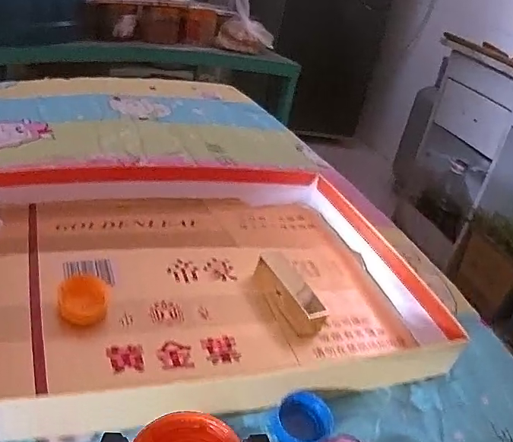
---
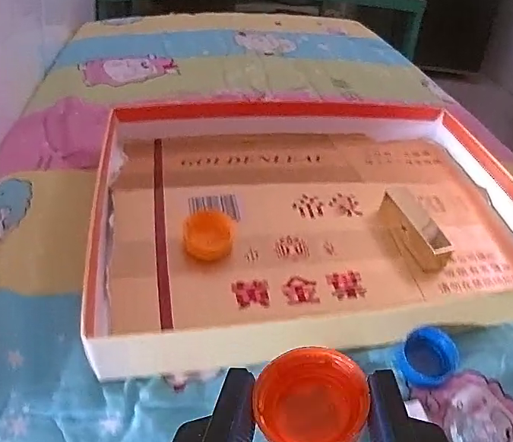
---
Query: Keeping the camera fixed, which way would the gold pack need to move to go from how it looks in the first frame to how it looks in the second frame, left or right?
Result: right
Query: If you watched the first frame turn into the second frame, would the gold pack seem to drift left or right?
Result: right
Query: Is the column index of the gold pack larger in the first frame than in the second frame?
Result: no
